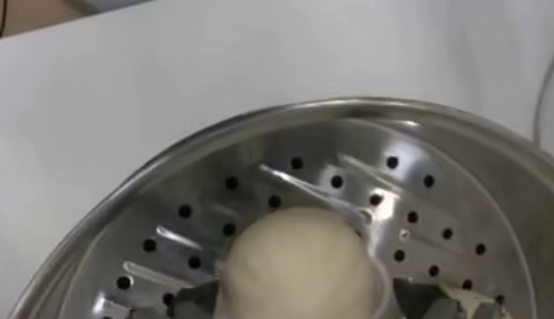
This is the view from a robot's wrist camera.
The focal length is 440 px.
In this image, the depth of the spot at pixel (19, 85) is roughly 35 cm.
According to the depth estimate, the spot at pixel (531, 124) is 43 cm from the camera.
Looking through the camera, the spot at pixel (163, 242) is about 23 cm away.
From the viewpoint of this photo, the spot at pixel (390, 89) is 41 cm away.
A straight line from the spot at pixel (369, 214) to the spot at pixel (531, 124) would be 28 cm long.
